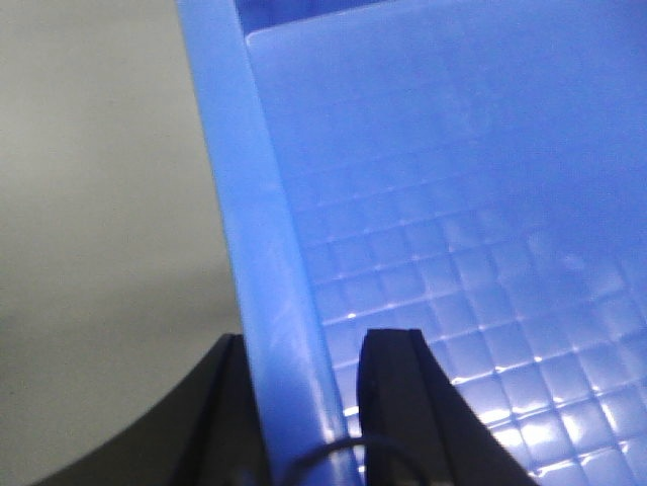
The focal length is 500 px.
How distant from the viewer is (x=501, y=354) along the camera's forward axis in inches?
9.83

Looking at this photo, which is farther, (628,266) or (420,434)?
(628,266)

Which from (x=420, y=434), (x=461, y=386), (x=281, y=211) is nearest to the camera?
(x=420, y=434)

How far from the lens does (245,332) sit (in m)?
0.107

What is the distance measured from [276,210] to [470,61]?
229 millimetres

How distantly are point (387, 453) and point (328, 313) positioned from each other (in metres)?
0.184

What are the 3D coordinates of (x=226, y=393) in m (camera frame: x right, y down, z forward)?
(-0.016, 0.032, 0.093)

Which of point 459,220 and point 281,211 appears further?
point 459,220

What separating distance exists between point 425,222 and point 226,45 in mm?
166

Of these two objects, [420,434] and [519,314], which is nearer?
[420,434]

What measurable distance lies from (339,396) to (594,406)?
0.657 ft

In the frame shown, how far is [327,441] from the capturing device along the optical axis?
0.312 ft

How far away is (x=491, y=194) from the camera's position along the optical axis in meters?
0.278

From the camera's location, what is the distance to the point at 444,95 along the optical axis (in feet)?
0.978

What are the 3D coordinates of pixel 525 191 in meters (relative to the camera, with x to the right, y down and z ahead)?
(0.119, -0.016, 0.279)

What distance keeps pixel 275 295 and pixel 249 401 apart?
2.8 cm

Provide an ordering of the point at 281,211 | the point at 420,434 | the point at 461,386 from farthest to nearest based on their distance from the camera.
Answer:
1. the point at 461,386
2. the point at 281,211
3. the point at 420,434

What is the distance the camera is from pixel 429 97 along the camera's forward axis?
0.977 ft

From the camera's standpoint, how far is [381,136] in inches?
11.37

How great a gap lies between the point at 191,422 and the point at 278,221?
0.055 m

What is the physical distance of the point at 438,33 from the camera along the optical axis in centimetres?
31.3

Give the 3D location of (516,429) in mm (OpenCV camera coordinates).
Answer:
(96, 98, 235)

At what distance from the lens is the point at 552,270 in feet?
0.881
